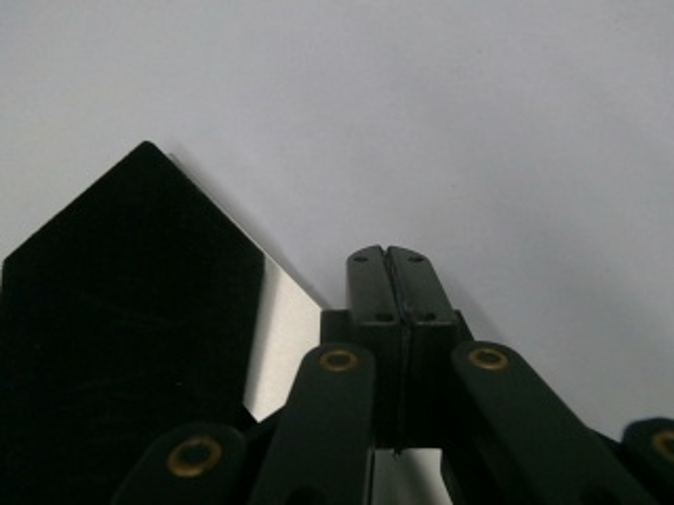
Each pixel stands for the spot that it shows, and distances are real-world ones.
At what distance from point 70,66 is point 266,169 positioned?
0.249 feet

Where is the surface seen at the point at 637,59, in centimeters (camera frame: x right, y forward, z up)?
(8.9, 13.3, 5.7)

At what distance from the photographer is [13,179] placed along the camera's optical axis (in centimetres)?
13.6

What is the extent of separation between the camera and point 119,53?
0.147 meters

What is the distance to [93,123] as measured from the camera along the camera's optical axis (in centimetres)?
14.0

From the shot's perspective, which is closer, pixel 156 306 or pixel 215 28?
pixel 156 306

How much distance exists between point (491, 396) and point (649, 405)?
0.237 ft

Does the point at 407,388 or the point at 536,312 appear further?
the point at 536,312

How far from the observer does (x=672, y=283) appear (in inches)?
4.47

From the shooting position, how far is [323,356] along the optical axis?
7.1cm

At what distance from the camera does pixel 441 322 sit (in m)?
0.074

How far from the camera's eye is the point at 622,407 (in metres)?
0.106

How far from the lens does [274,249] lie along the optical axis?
0.124 m

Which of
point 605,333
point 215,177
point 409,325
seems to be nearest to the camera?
point 409,325

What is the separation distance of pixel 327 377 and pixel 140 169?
0.282 ft

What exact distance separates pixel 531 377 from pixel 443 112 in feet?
0.294

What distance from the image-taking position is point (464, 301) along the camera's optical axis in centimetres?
11.6

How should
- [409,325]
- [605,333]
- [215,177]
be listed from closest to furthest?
[409,325]
[605,333]
[215,177]

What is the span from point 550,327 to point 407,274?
4.9 cm

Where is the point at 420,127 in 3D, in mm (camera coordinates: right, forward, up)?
(24, 131, 36)

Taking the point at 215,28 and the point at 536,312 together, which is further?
the point at 215,28

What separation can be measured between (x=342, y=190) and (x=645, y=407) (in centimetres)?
9.2

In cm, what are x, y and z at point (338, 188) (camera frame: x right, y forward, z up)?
(0.0, 12.8, 1.8)
